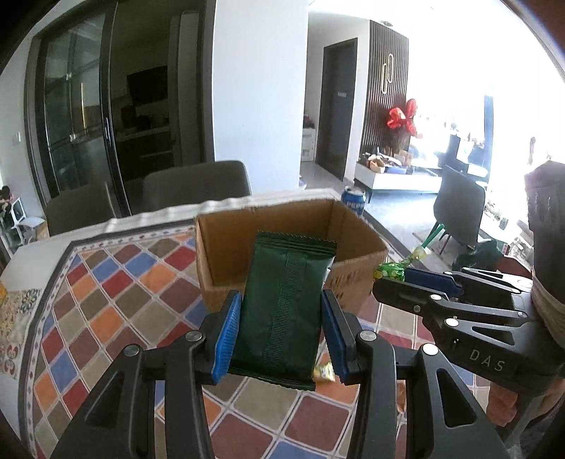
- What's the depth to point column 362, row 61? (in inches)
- Approximately 69.5 inches.
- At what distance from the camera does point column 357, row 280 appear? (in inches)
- Estimated at 10.4 inches.
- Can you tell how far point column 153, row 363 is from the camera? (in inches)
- 2.4 inches from the camera.
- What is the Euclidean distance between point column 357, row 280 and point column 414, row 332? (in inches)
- Somewhere around 7.2 inches.
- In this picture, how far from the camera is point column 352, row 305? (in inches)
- Approximately 12.1 inches.
